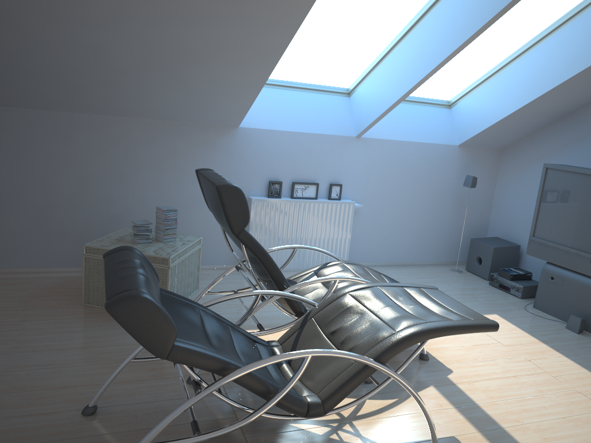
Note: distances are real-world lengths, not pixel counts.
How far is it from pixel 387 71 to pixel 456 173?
1.83 meters

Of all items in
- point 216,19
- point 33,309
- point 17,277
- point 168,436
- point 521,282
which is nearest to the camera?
point 168,436

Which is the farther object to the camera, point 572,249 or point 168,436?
point 572,249

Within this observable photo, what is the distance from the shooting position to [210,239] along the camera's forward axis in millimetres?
5334

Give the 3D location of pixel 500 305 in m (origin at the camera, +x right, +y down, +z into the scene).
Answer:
(2.07, 0.85, 5.17)

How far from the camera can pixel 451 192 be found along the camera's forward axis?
6281mm

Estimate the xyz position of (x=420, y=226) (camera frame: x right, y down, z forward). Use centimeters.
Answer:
(152, 7, 623)

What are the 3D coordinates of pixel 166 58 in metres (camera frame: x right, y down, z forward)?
(-0.98, -1.24, 3.89)

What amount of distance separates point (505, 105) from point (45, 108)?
4.54 m

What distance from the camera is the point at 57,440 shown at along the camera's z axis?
254cm

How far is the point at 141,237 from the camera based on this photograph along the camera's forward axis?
4.25 meters

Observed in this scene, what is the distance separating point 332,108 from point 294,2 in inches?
91.4

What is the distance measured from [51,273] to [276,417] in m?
3.32

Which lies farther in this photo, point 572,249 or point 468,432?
point 572,249

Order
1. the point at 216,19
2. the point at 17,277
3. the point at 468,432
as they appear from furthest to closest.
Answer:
the point at 17,277 → the point at 216,19 → the point at 468,432

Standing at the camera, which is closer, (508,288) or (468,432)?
(468,432)

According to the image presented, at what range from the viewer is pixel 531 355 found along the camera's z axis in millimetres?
4066

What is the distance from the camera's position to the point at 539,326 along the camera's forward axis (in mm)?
4698

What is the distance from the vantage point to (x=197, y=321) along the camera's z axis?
2.61 m

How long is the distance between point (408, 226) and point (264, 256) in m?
3.34

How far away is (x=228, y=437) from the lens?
8.83 ft

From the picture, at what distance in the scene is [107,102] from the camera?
447cm

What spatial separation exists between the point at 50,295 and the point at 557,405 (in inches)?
155
